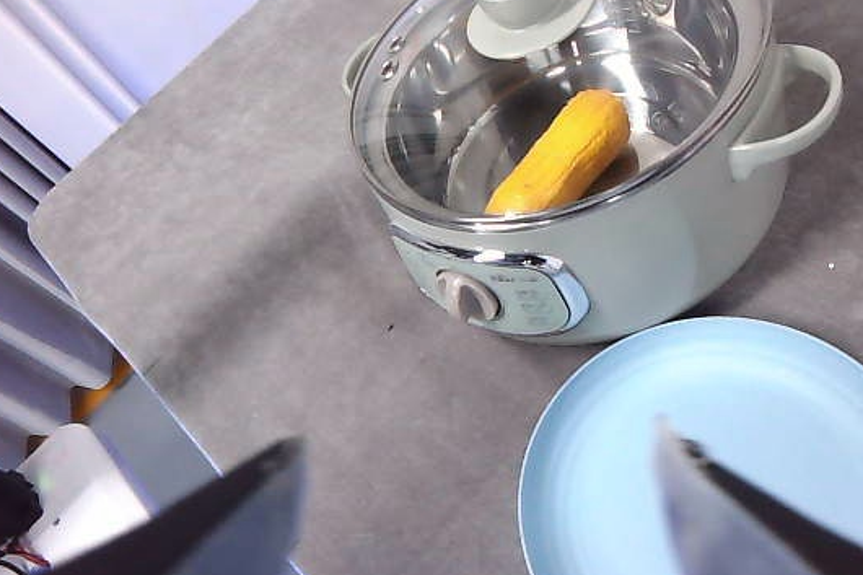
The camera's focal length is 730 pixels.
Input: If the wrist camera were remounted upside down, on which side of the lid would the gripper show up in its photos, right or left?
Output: right
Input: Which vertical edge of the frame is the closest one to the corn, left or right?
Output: right
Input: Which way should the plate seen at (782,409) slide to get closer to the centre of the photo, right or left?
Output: left
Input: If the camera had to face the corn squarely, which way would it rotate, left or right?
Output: right
